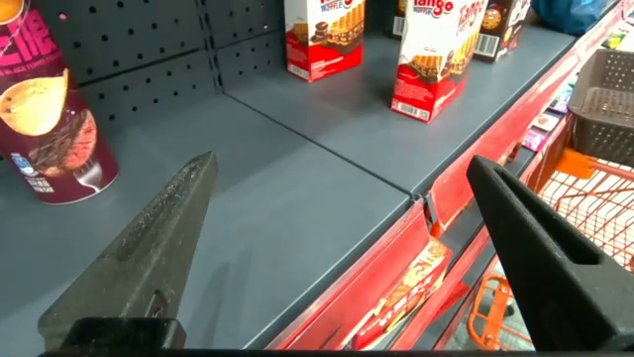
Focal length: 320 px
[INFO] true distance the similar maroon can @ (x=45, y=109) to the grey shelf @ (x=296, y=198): 192 millimeters.
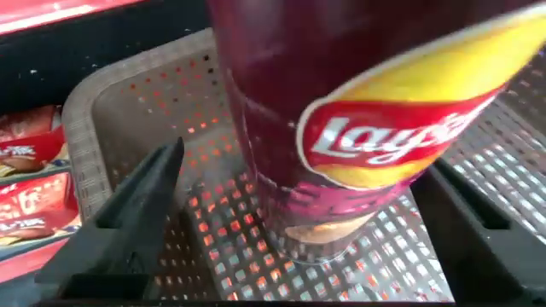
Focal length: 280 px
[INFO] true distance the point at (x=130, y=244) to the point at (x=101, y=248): 7 millimeters.
